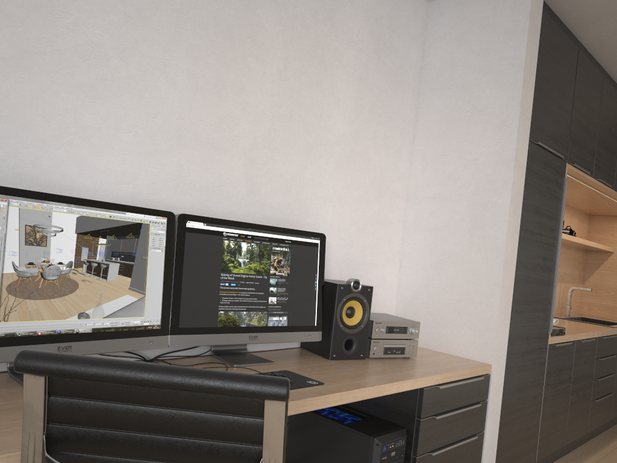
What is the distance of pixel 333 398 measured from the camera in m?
1.75

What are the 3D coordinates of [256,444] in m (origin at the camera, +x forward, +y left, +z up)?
(0.97, 0.09, -0.38)

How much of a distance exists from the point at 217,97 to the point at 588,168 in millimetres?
2618

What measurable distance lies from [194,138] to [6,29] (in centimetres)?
68

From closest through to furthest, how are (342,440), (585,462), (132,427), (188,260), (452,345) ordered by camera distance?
1. (132,427)
2. (188,260)
3. (342,440)
4. (452,345)
5. (585,462)

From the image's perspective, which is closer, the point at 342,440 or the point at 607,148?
the point at 342,440

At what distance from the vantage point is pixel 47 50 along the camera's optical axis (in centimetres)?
161

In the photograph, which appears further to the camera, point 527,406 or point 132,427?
point 527,406

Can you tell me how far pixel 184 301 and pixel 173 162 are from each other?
506 mm

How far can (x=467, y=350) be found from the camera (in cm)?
271

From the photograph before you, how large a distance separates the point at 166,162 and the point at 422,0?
6.31 ft

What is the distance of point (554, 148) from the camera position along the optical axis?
303cm

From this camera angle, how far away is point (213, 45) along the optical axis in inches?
80.1

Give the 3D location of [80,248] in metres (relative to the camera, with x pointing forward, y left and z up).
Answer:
(1.57, 0.67, -0.05)

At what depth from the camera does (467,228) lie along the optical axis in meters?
2.78

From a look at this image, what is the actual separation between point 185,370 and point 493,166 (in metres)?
2.23

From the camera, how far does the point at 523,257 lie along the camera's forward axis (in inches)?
111

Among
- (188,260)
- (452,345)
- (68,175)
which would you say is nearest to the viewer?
(68,175)

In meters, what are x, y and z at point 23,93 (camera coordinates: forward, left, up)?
(1.57, 0.83, 0.41)

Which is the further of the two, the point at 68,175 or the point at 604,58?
the point at 604,58

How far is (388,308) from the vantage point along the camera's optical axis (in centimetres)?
299

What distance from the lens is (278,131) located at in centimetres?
230

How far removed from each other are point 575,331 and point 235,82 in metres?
2.93
